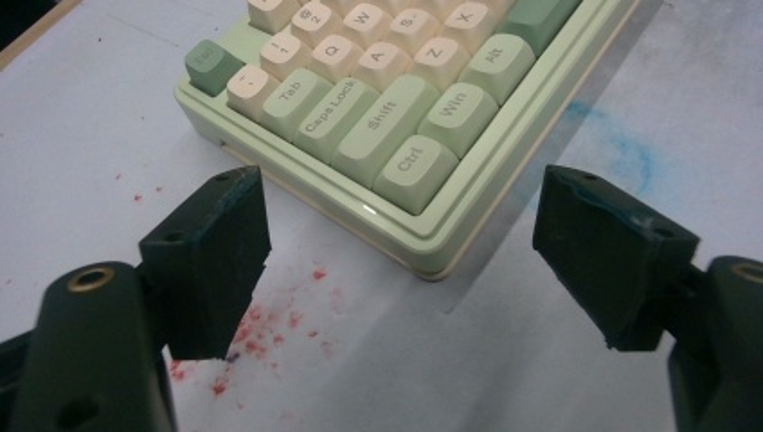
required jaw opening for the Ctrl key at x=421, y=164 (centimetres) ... 1.7
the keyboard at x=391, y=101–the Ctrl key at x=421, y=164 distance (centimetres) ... 2.8
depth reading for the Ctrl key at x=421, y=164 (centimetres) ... 11.6
